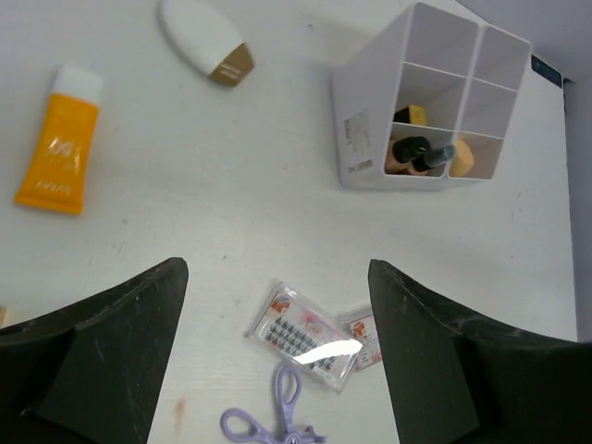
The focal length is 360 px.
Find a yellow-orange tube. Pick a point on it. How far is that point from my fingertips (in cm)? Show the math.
Where the fingertips would meet: pixel (275, 266), depth ≈ 14.9 cm
Yellow-orange tube: pixel (60, 153), depth ≈ 27.5 cm
Forward = object depth - fingertip depth = 27.5 - 14.9 = 12.6 cm
Right of the fingertips ≈ -17.0 cm
Down from the fingertips ≈ -7.2 cm
Straight-line distance = √(forward² + right² + down²) = √(12.6² + (-17.0)² + (-7.2)²) = 22.4 cm
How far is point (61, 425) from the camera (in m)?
0.072
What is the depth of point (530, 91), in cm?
65.9
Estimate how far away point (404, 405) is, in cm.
10.2
